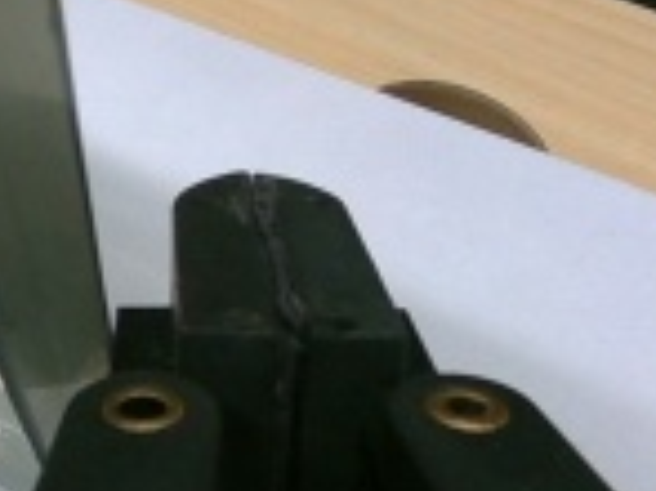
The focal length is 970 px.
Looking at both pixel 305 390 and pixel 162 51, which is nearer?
pixel 305 390

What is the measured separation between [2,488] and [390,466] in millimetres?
38

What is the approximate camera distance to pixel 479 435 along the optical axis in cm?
6.9

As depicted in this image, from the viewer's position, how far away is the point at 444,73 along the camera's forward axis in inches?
9.94

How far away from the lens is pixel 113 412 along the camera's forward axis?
0.07m

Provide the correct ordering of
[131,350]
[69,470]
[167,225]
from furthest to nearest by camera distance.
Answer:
[167,225], [131,350], [69,470]

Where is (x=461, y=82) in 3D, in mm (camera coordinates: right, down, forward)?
(33, -41, 252)

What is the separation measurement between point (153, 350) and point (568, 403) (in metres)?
0.10

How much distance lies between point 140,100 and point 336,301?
4.90 inches

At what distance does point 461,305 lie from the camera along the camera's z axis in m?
0.18

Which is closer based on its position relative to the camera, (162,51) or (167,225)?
(167,225)

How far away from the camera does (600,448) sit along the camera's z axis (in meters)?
0.17

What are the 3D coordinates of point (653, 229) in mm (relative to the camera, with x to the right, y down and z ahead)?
(60, -3, 195)

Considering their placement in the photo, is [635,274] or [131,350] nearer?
[131,350]

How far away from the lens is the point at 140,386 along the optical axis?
7.0cm

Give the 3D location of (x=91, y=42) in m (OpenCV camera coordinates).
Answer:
(-0.051, -0.043, 0.201)

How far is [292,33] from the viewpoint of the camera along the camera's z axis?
25.1 centimetres

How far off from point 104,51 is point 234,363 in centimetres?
14.1

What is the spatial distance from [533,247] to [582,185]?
0.02 m

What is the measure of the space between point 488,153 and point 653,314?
0.04 meters

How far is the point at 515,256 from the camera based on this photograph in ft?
0.61

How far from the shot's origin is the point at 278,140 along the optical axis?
0.638 ft

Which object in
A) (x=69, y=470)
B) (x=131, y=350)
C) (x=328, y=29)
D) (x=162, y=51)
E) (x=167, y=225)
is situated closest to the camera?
(x=69, y=470)
